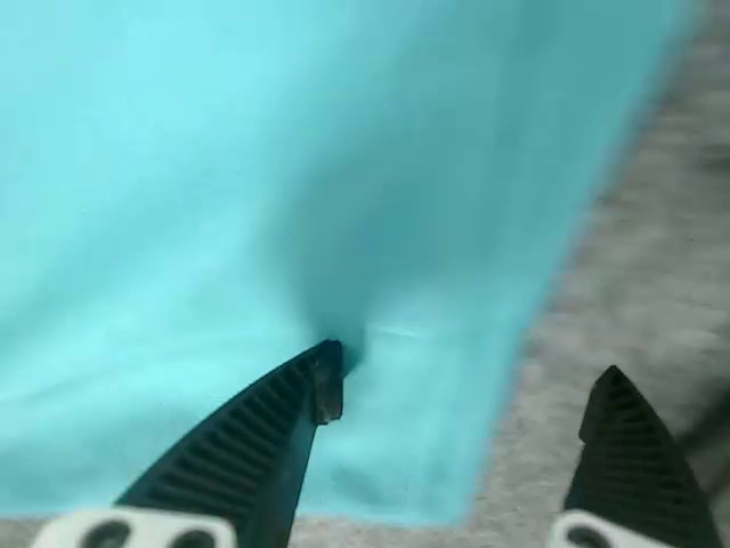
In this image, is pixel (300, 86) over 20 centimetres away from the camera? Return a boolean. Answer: False
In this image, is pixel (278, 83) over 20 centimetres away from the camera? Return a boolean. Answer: False
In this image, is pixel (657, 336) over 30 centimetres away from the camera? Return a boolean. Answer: False
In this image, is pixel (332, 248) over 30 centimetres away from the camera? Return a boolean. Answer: False
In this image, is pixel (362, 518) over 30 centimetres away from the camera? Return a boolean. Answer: False
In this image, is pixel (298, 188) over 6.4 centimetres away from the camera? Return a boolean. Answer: True
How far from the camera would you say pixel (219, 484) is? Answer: Approximately 8.5 centimetres.
